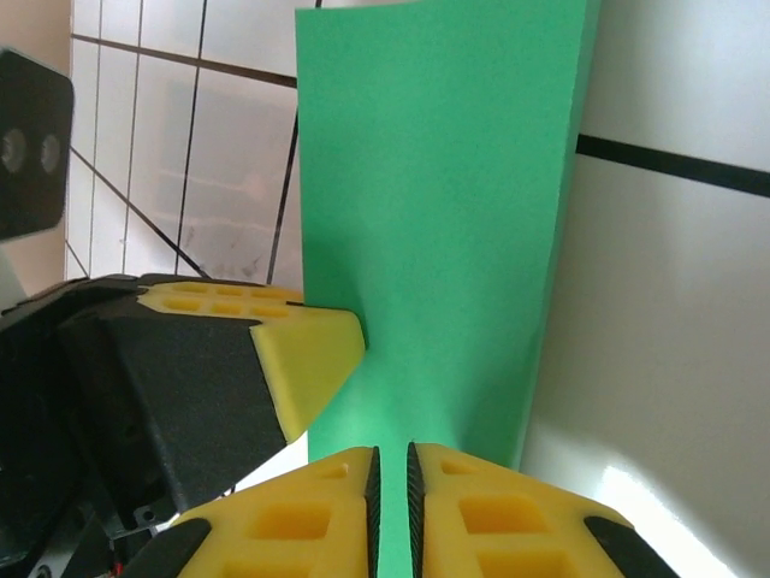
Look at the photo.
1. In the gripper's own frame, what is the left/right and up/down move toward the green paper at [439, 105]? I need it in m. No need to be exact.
right by 0.01, up by 0.06
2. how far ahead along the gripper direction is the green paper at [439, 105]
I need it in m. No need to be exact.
0.04
